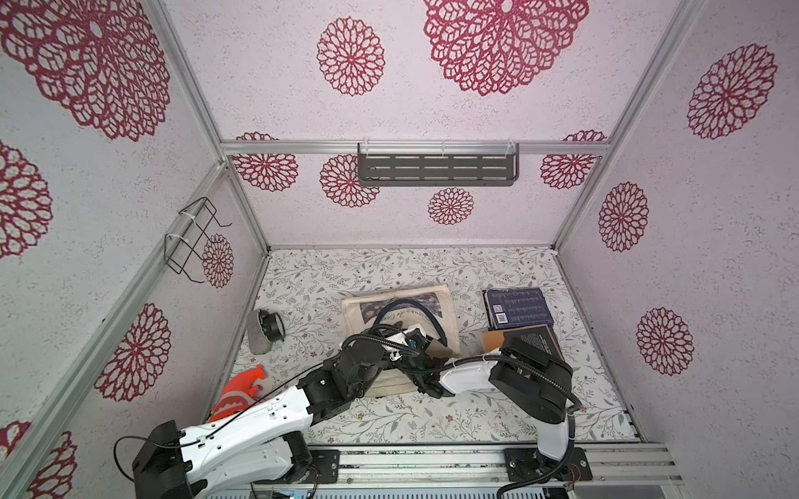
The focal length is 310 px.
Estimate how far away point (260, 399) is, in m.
0.504
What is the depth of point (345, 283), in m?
1.129
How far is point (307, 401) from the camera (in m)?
0.519
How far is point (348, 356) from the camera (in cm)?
52.7
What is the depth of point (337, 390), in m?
0.558
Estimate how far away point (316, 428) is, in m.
0.816
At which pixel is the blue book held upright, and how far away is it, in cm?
(504, 306), 99.6 cm
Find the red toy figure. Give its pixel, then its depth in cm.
(239, 393), 79.5 cm
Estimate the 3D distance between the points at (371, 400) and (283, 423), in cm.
40.6
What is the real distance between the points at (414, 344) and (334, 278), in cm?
62.3
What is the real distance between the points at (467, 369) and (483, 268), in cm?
63.9
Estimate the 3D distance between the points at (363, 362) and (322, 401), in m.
0.098
